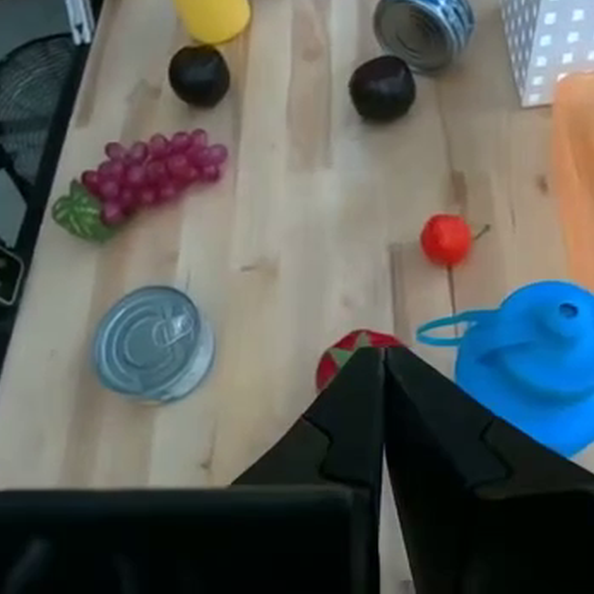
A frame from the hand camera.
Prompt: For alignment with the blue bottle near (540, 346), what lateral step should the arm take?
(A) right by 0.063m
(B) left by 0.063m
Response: A

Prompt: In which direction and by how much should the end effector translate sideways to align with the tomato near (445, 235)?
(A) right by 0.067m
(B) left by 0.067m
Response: A

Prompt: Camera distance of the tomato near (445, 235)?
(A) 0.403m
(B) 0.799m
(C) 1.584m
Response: A

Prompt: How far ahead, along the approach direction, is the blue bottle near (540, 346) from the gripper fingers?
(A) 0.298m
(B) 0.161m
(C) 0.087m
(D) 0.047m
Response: C

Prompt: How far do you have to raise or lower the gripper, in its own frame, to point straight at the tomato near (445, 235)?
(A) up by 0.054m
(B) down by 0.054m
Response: B

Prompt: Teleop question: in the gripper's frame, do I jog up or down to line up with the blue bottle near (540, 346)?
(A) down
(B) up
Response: A

